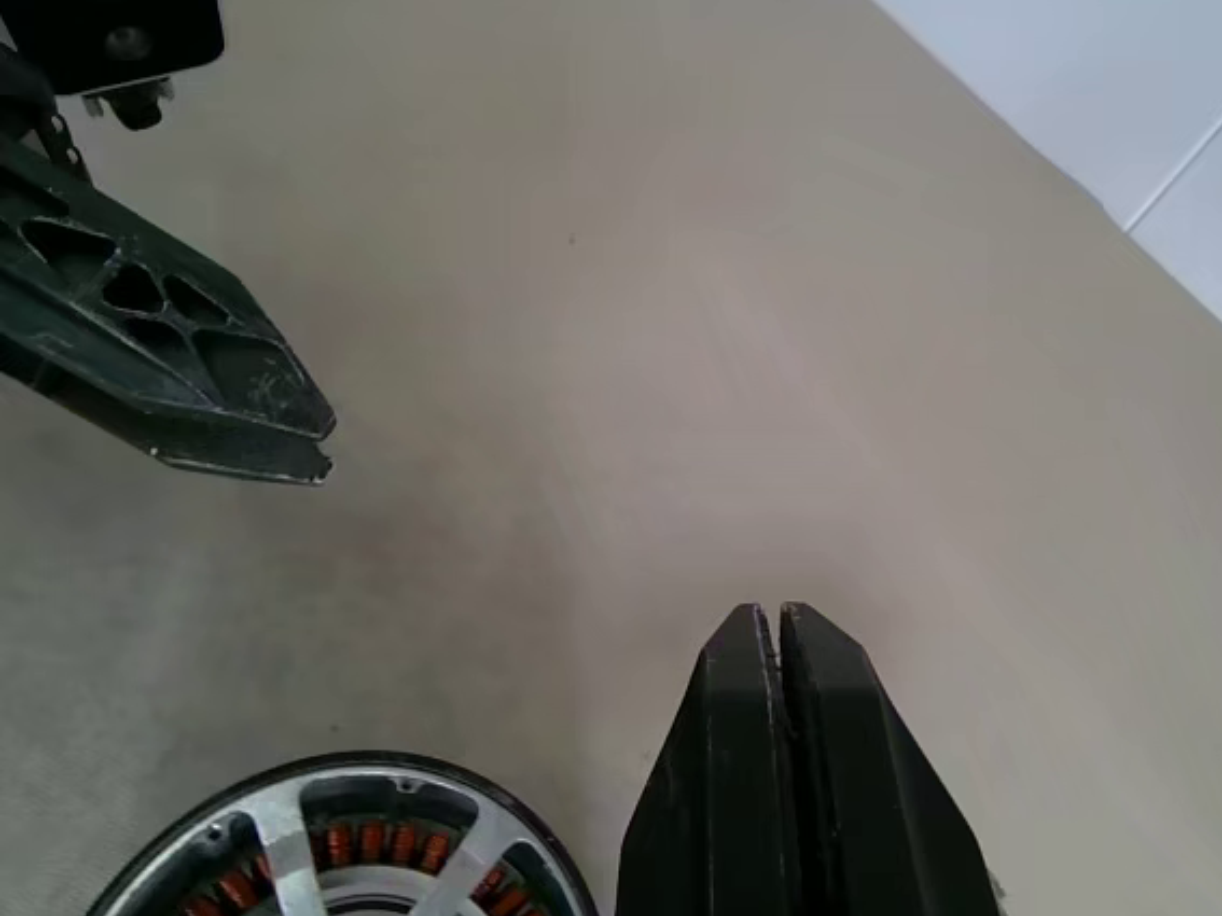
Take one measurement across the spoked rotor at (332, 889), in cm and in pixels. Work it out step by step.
Actual size ≈ 7.7 cm
Opposite edges: (106, 889), (587, 889)
Size in pixels = 587 - 106 = 481 px
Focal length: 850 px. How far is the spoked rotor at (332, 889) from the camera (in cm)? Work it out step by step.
Distance = focal length × actual size / size in pixels = 850 × 7.7 / 481 = 13.6 cm
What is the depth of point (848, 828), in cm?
6.6
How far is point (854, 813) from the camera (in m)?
0.067
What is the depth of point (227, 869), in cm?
14.3
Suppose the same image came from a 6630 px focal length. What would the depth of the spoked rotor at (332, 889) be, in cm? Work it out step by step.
Distance = focal length × actual size / size in pixels = 6630 × 7.7 / 481 = 106.1 cm
